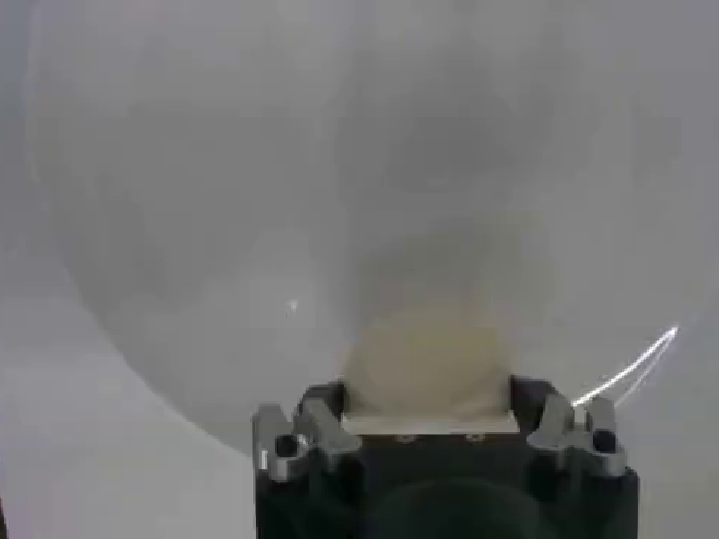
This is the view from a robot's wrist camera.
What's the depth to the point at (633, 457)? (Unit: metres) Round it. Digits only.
0.26
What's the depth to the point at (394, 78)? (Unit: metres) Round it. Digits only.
0.22
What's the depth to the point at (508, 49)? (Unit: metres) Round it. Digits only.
0.21
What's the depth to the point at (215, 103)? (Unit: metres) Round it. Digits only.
0.21
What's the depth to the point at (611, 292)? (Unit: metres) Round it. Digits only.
0.23
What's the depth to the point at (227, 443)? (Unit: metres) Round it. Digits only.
0.24
